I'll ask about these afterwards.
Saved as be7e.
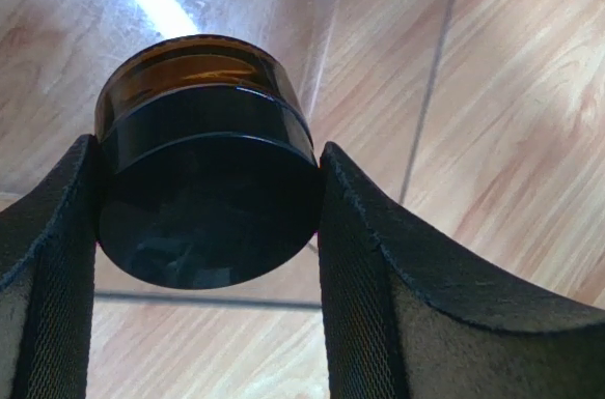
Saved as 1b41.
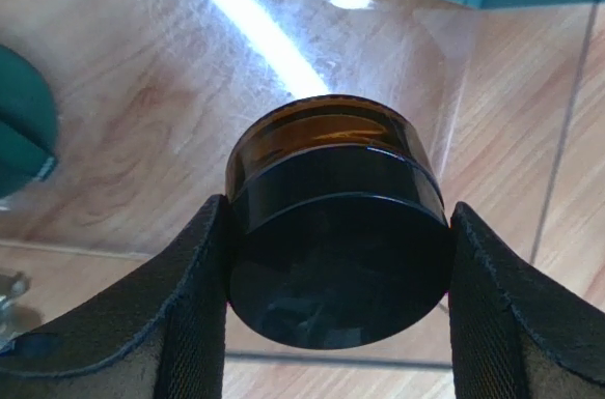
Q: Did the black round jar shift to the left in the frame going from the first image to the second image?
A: no
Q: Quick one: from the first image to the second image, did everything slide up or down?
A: down
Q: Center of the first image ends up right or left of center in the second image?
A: right
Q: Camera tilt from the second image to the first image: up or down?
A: down
